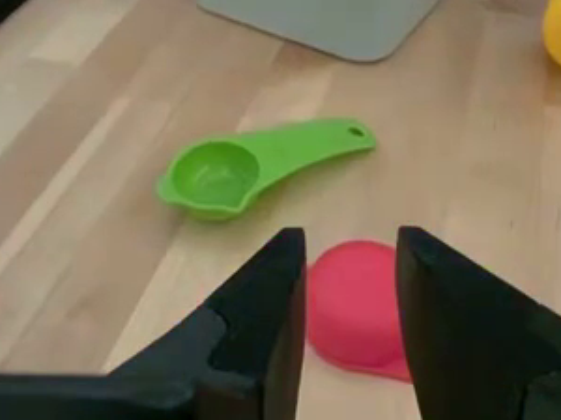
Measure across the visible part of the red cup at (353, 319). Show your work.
Physical span ~ 5.9 cm
Edges: (343, 242), (361, 371)
Span in pixels = sqrt((361 - 343)**2 + (371 - 242)**2) = 130 px
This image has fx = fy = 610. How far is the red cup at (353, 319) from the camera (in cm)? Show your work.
Depth = focal length * physical span / span in pixels = 610 * 5.9 / 130 = 27.7 cm
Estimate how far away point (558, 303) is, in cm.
29.3
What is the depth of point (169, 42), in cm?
46.8
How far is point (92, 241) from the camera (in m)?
0.34
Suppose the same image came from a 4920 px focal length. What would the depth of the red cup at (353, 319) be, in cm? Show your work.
Depth = focal length * physical span / span in pixels = 4920 * 5.9 / 130 = 223.3 cm
